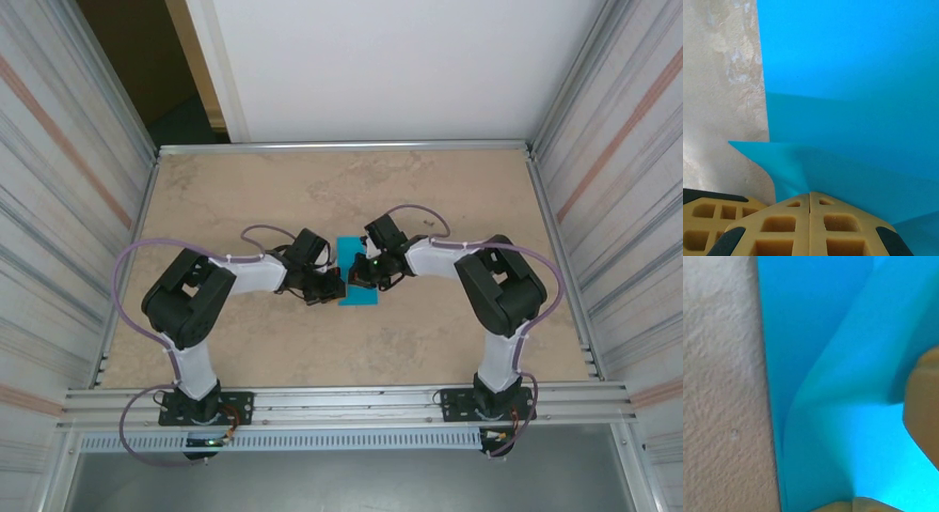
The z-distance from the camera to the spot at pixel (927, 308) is 85 millimeters.
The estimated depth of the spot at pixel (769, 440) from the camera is 73 millimeters.
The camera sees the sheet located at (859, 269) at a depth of 72 millimeters.
